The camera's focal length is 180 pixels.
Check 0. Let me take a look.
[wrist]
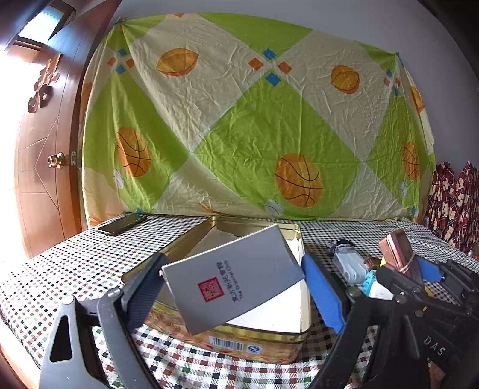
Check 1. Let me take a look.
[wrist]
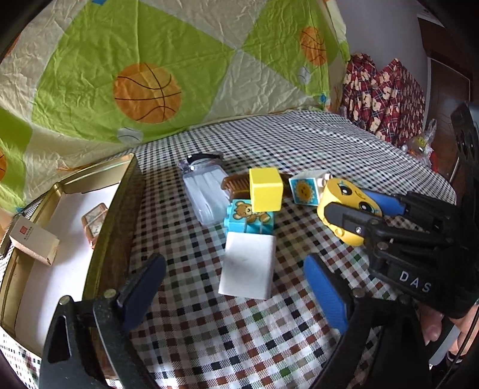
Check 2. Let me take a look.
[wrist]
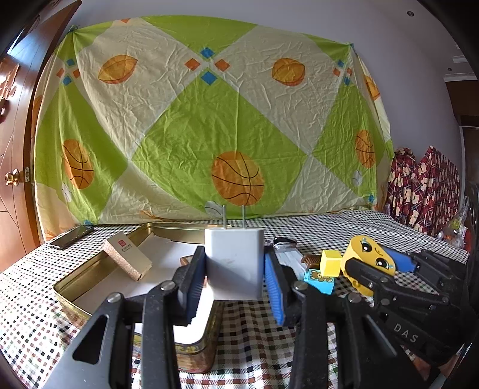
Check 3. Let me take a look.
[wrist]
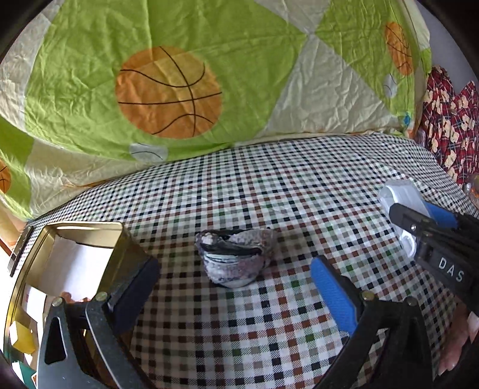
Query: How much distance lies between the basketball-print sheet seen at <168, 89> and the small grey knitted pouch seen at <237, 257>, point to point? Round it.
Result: 24 centimetres
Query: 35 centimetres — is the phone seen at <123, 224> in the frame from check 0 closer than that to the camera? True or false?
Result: false
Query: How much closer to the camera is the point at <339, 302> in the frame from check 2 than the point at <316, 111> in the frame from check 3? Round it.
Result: 22 centimetres
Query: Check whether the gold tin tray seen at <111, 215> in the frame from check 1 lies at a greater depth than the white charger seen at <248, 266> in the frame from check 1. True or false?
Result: true
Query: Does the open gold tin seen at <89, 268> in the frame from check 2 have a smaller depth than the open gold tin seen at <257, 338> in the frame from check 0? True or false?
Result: false
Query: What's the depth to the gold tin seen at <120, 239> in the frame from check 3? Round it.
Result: 13 centimetres
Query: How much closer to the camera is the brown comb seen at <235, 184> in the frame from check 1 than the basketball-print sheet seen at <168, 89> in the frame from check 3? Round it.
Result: 3 centimetres
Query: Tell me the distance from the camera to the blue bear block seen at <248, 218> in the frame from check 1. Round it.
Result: 15 centimetres
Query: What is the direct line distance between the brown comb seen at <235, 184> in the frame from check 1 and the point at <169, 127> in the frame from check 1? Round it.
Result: 33 centimetres
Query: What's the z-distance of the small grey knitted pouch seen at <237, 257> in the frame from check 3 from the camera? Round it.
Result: 13 centimetres
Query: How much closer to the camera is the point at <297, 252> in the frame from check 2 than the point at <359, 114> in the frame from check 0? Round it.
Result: 15 centimetres
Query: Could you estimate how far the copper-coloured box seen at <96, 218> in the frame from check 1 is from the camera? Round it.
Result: 18 centimetres
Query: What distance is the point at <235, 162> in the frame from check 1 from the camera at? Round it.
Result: 29 centimetres
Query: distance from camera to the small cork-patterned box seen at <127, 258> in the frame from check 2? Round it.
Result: 23 centimetres
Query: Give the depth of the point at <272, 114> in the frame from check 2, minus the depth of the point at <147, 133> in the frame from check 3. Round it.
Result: 25 centimetres
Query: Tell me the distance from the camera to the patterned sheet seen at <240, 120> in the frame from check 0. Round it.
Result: 47 centimetres
